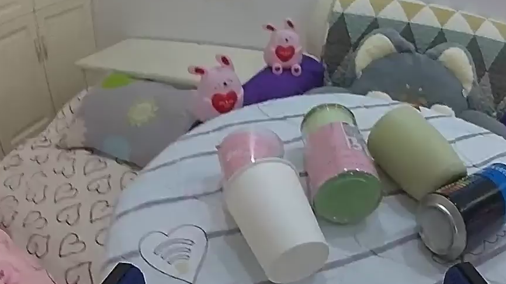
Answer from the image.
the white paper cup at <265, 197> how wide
5.7 centimeters
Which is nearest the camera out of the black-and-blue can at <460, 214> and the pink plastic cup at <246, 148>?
The black-and-blue can
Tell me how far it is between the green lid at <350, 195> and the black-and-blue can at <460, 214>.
9.9 centimeters
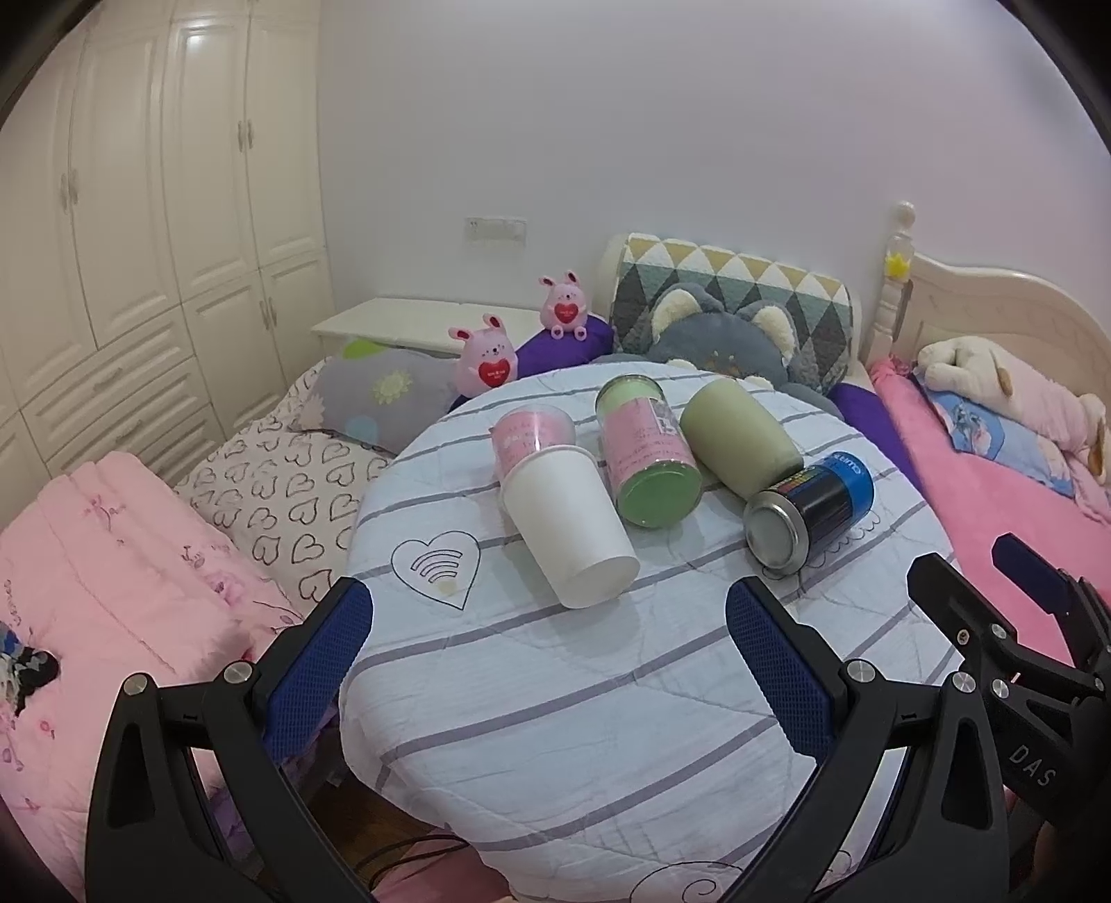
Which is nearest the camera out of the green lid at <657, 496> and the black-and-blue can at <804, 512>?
The black-and-blue can
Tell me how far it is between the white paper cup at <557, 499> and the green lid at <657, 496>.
8.1 centimeters
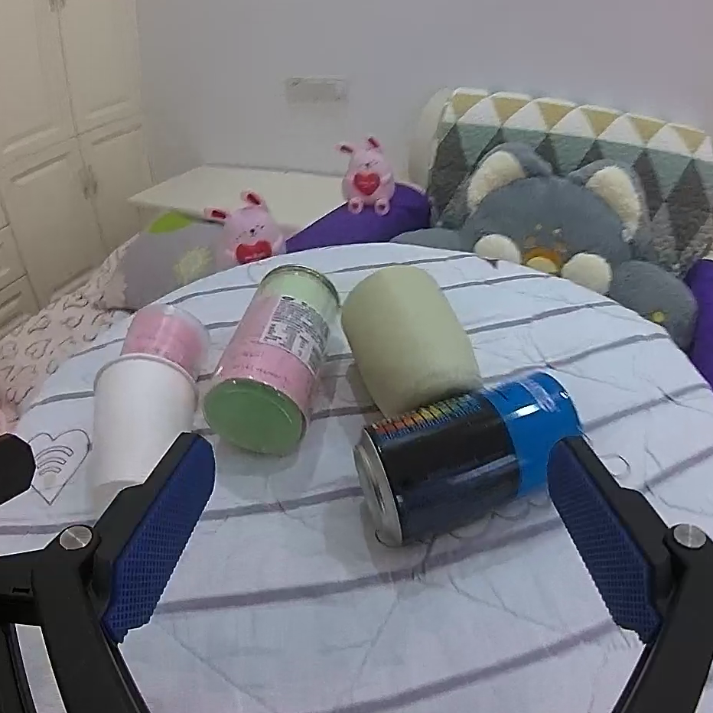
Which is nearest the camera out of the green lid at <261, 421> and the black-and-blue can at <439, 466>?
The black-and-blue can
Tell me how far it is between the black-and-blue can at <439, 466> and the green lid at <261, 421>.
11.2 centimeters
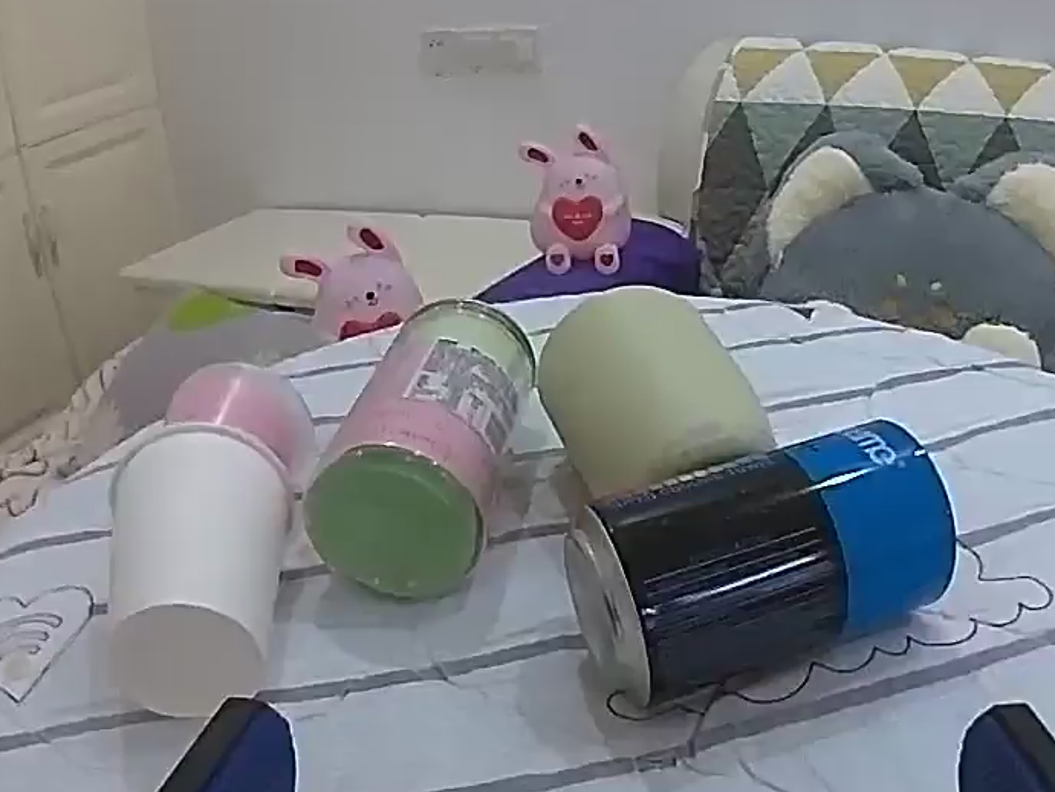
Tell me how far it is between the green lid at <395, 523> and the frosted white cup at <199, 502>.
6.7 centimeters
